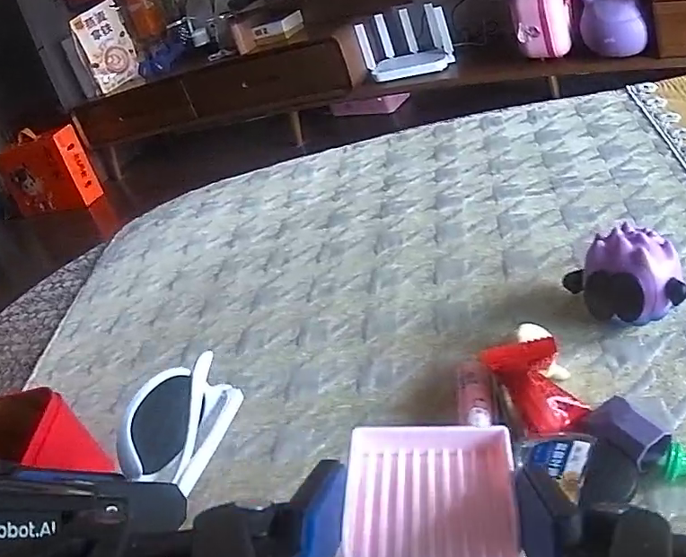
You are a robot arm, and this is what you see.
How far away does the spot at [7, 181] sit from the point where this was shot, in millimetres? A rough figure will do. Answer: 2508 millimetres
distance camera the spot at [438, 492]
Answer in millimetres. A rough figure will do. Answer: 139 millimetres
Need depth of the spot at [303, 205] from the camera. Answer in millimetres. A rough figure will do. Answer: 560 millimetres
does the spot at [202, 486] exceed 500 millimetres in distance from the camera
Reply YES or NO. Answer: NO
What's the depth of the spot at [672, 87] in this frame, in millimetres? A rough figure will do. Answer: 533 millimetres
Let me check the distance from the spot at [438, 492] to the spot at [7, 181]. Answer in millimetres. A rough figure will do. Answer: 2797 millimetres
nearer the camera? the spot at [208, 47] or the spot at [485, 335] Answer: the spot at [485, 335]
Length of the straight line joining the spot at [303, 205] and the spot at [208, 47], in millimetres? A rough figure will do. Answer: 1729 millimetres
